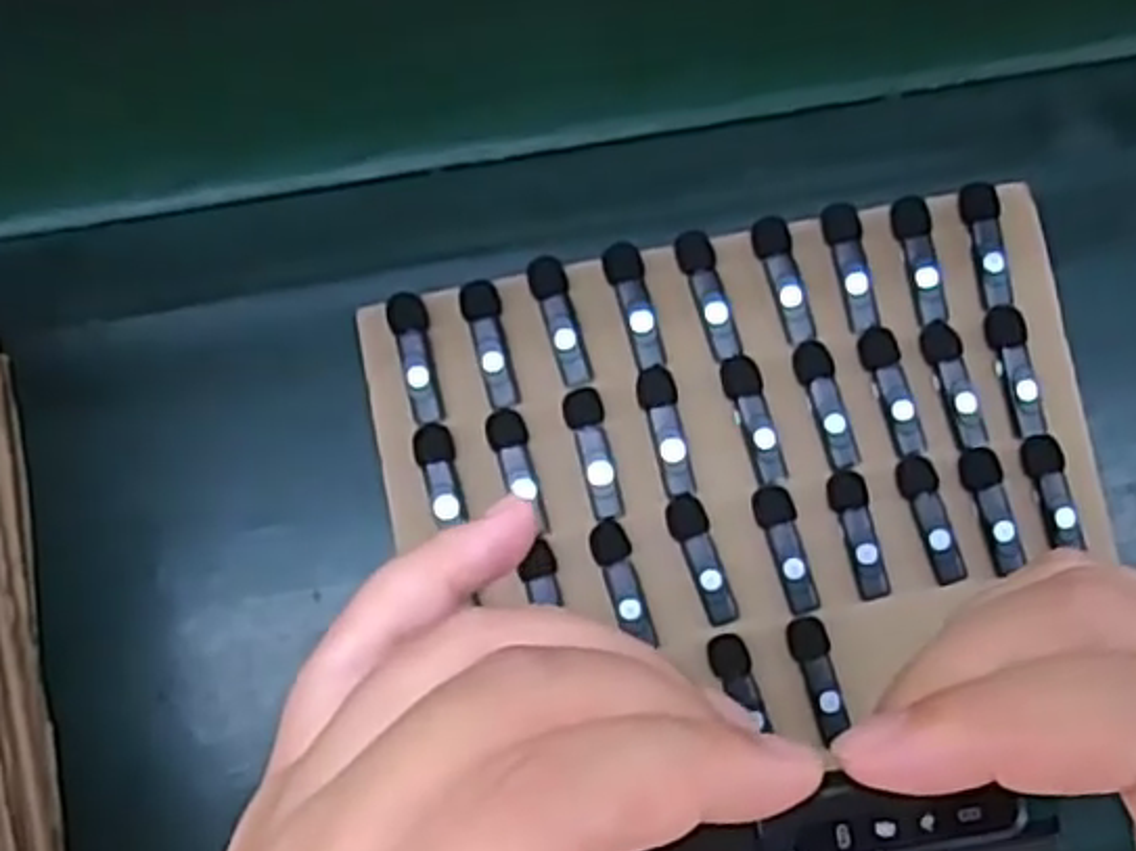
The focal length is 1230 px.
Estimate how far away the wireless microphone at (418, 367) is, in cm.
61.3
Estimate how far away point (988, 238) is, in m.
0.619
